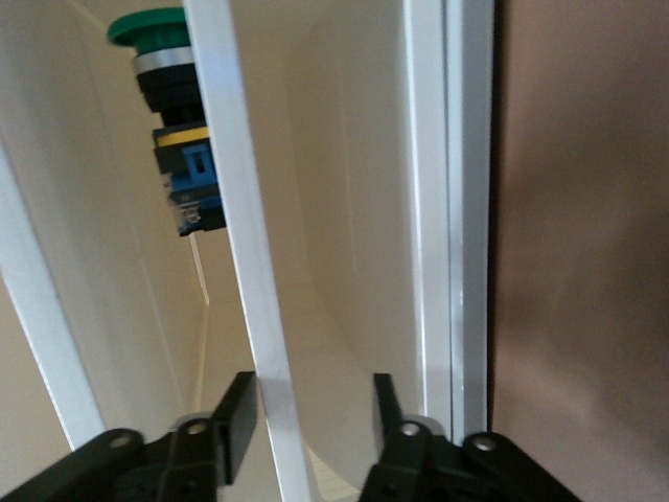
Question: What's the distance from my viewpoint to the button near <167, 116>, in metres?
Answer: 0.147 metres

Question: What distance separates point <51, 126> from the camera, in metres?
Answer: 0.140 metres

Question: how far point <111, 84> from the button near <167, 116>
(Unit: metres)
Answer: 0.113 metres

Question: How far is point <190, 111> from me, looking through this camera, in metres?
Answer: 0.146 metres

